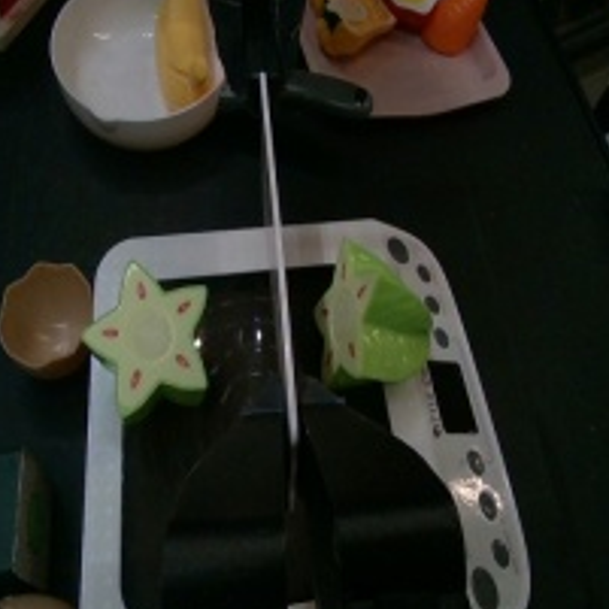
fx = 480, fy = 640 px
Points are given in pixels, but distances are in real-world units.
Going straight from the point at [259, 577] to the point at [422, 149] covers 295 mm.
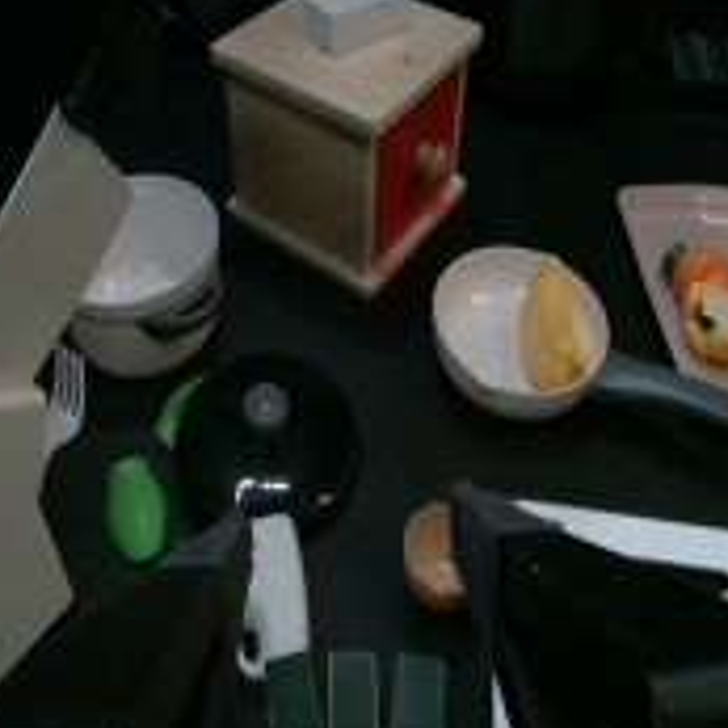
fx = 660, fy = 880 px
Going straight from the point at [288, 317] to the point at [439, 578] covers 199 mm.
